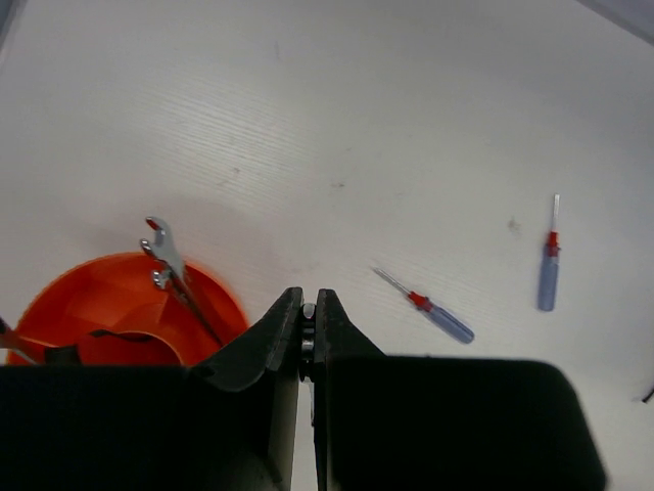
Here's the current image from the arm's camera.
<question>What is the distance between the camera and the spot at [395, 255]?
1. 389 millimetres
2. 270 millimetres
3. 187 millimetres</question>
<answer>1</answer>
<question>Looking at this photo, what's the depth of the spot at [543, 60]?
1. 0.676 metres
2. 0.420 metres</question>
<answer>2</answer>
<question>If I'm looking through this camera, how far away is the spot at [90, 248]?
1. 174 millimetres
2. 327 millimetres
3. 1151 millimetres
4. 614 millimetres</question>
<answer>2</answer>
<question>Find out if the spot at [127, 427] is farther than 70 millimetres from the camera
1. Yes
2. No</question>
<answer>2</answer>
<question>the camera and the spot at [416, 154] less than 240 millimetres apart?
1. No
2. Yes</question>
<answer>1</answer>
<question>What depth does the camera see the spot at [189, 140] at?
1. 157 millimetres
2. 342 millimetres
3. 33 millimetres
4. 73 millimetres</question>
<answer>2</answer>
